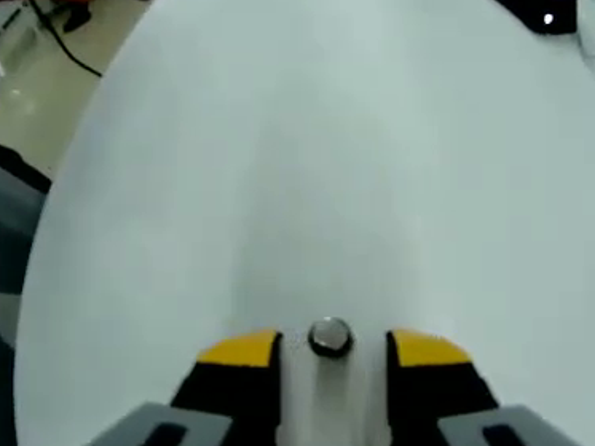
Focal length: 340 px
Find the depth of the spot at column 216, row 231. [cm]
19.1

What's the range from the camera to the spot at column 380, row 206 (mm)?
182

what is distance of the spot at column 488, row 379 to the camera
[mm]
135

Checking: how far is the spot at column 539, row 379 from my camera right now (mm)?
127

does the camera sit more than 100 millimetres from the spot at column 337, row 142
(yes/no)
yes

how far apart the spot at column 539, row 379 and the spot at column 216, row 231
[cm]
19.8

